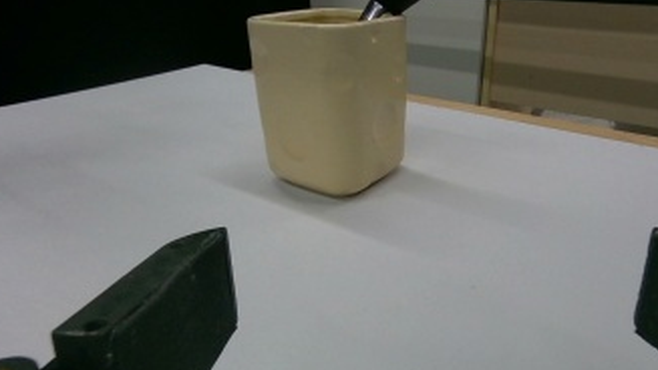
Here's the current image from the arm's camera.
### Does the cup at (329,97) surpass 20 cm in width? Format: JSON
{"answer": false}

